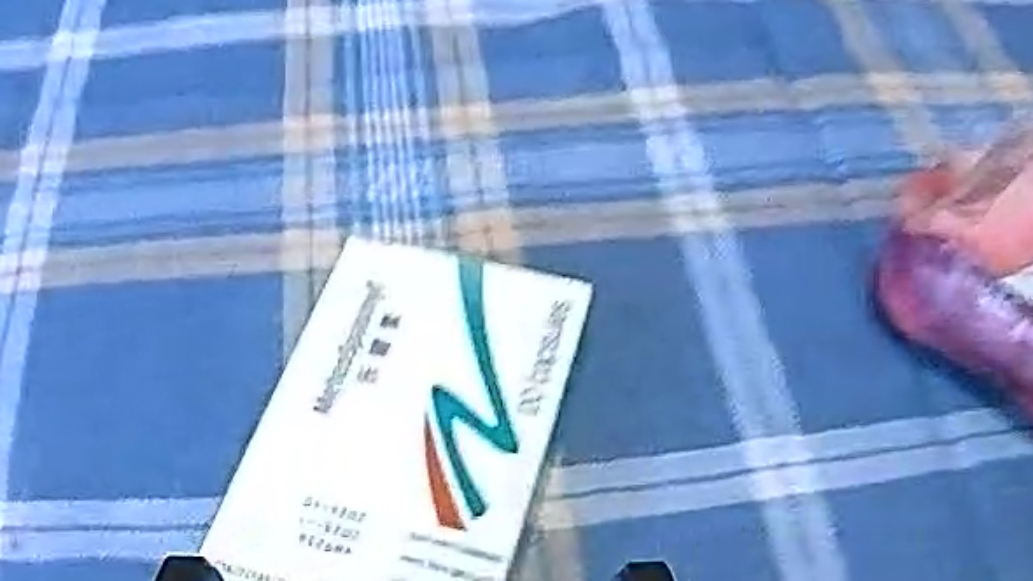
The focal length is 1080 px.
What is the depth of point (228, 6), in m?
0.294
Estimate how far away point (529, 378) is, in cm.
18.9
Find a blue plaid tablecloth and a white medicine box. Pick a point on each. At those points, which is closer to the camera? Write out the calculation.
Blue plaid tablecloth: at (102, 338), depth: about 22.1 cm
White medicine box: at (408, 496), depth: about 17.5 cm
Depths: 17.5 < 22.1
Answer: white medicine box
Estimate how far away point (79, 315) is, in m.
0.225
